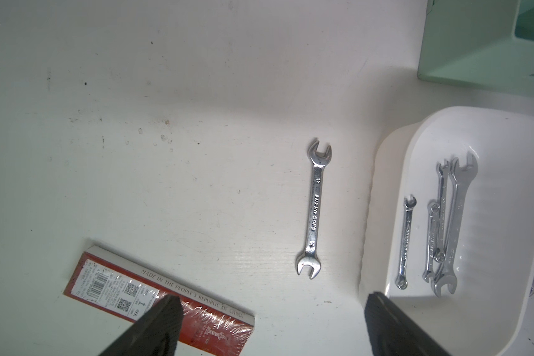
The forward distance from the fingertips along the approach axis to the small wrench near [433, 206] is 6 in.
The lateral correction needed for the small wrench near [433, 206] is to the right.
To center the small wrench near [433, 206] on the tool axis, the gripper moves 8 in right and 2 in down.
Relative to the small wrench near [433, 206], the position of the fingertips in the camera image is lower.
